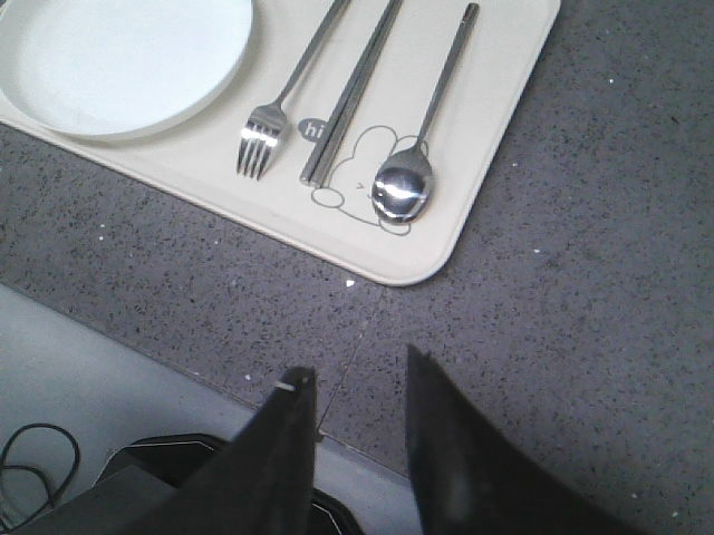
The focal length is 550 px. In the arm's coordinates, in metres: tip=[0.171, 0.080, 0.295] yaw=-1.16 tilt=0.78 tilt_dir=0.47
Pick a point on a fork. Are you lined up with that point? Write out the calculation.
Fork: pixel (273, 113)
Spot straight below the gripper: (391, 463)
Error right in the picture: about -0.065 m
Error up in the picture: about 0.213 m
Picture right, in the arm's axes = (cos(yaw), sin(yaw)) = (cos(-1.16), sin(-1.16)) = (0.399, -0.917)
Picture up, in the arm's axes = (-sin(yaw), cos(yaw)) = (0.917, 0.399)
Move = error right * picture right + error up * picture up = -0.065 * (0.399, -0.917) + 0.213 * (0.917, 0.399) = (0.169, 0.145) m
Target = tip + move = (0.171, 0.080) + (0.169, 0.145) = (0.340, 0.225) m
Length of the move = sqrt(0.169^2 + 0.145^2) = 0.223 m
Lined up (within 0.02 m)? 0.223 >= 0.02, so no
